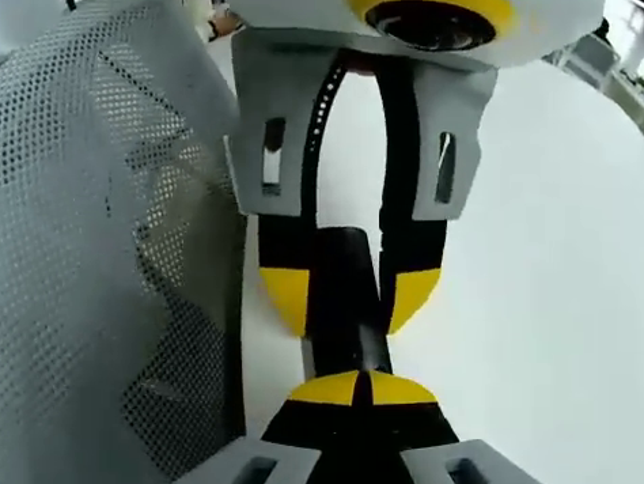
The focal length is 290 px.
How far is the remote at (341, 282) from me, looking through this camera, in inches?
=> I'd estimate 6.2 inches.
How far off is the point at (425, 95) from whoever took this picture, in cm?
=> I'd say 8.3 centimetres.
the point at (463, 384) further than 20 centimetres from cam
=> nope
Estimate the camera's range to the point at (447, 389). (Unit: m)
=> Maybe 0.136 metres.
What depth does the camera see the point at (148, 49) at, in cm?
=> It's roughly 12.8 centimetres from the lens.
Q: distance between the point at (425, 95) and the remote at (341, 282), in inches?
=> My estimate is 4.2 inches.
